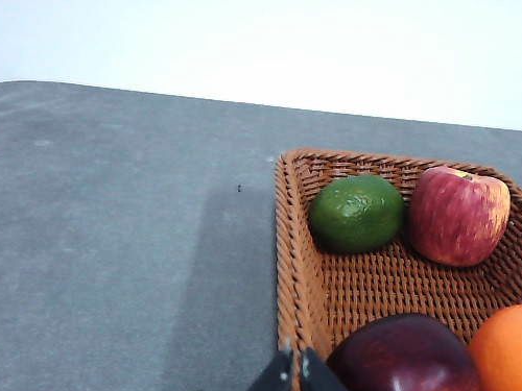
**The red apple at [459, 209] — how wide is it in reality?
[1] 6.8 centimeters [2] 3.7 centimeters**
1

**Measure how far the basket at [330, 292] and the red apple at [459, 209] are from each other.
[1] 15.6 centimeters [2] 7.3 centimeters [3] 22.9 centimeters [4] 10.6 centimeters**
4

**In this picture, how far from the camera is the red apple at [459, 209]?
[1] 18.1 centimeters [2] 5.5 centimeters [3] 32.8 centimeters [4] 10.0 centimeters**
3

